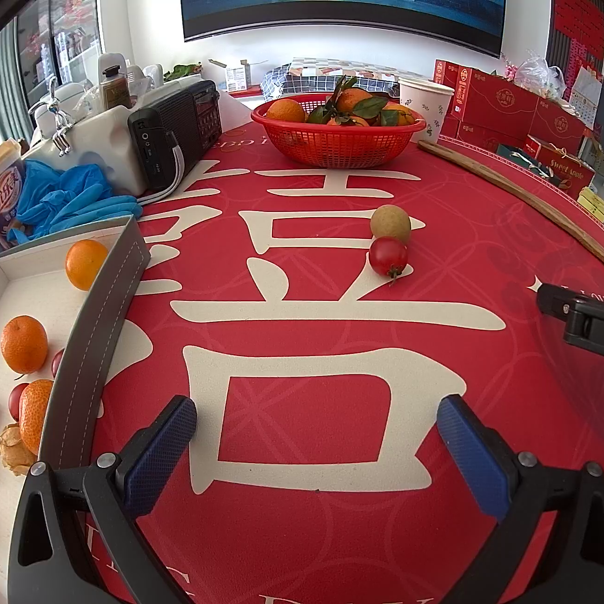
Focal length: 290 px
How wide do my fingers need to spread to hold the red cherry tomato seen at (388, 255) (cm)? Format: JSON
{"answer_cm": 2.1}
